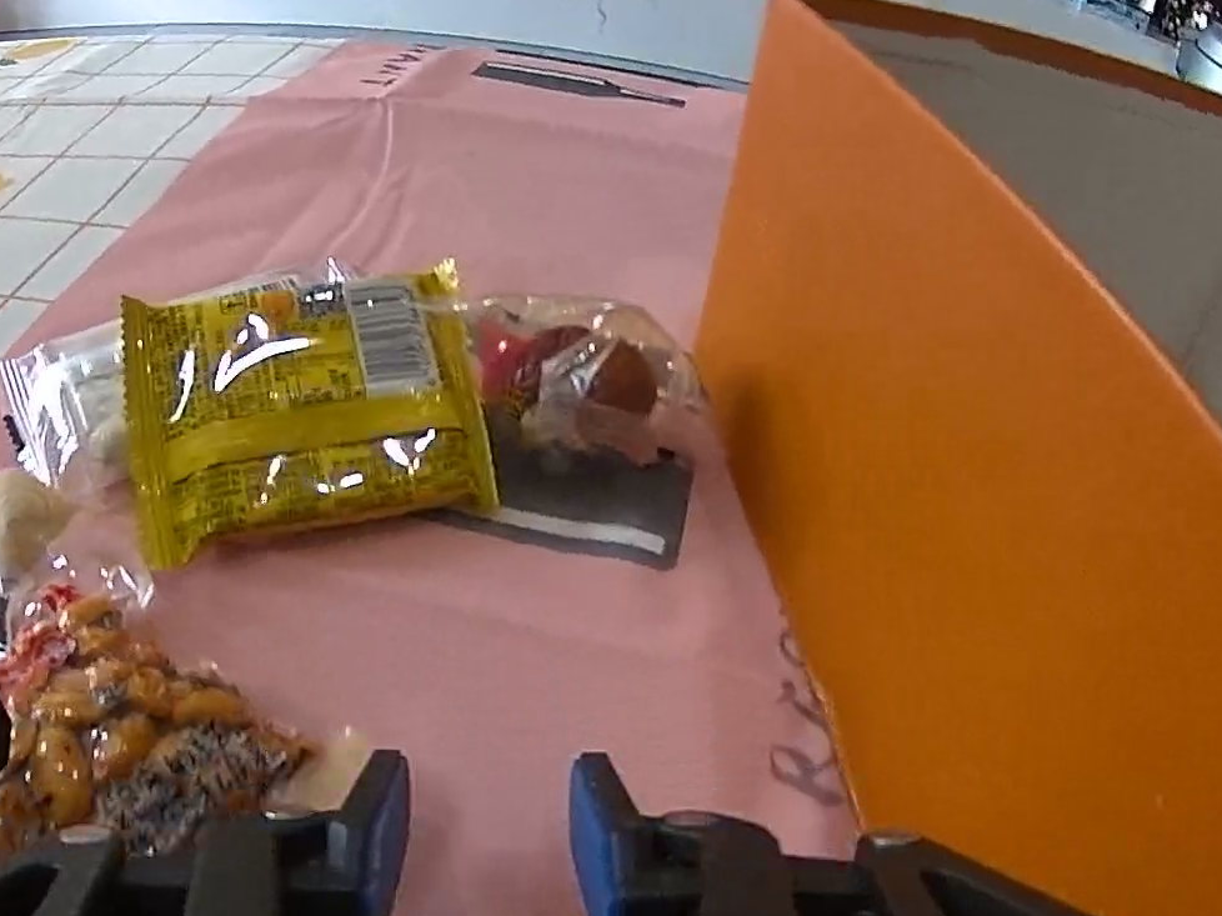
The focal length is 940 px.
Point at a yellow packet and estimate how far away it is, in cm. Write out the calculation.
Pixel: (309, 406)
Edge pixels: (129, 436), (476, 376)
Size in pixels = √((476 - 129)² + (436 - 376)²) = 352 px
Physical size ≈ 8.5 cm
Depth = focal length · physical size / size in pixels = 940 · 8.5 / 352 = 22.7 cm
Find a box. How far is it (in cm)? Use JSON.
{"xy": [1066, 355], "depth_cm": 10.6}
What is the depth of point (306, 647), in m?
0.200
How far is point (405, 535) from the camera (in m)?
0.221
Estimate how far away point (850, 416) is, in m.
0.172
